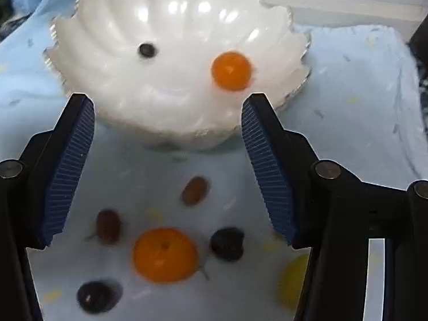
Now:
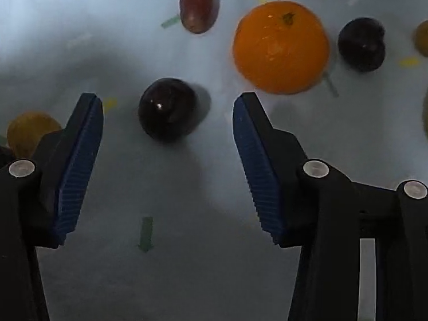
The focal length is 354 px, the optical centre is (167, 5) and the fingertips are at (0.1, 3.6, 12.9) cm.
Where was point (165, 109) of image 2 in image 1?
[91, 301]
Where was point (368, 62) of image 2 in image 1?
[232, 256]
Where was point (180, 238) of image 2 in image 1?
out of view
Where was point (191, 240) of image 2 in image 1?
out of view
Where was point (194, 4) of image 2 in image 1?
[105, 229]
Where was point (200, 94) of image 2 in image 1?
[114, 287]
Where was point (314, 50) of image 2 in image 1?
[184, 261]
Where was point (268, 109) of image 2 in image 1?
[160, 291]
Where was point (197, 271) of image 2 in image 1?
out of view
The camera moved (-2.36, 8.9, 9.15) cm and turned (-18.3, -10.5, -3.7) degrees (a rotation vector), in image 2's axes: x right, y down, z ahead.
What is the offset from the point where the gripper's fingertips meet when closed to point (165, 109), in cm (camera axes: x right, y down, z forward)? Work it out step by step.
In image 1: (91, 301)
Lens distortion: too large to triangulate
Depth by eye: about 14.4 cm
Right of the camera: about -0.1 cm
Down from the camera: about 4.4 cm
From the fingertips = (right, down, depth) - fingertips = (-0.1, 4.4, 14.4) - (0.1, 3.6, 12.9) = (-0.2, 0.8, 1.5) cm
Would closing now pinch that exact spot? maybe
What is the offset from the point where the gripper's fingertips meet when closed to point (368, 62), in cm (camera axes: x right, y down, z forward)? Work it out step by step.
In image 1: (232, 256)
Lens distortion: too large to triangulate
Depth by eye: about 16.1 cm
Right of the camera: about 10.5 cm
Down from the camera: about 3.0 cm
From the fingertips = (right, down, depth) - fingertips = (10.5, 3.0, 16.1) - (0.1, 3.6, 12.9) = (10.4, -0.6, 3.2) cm
Would closing now pinch that exact spot? no
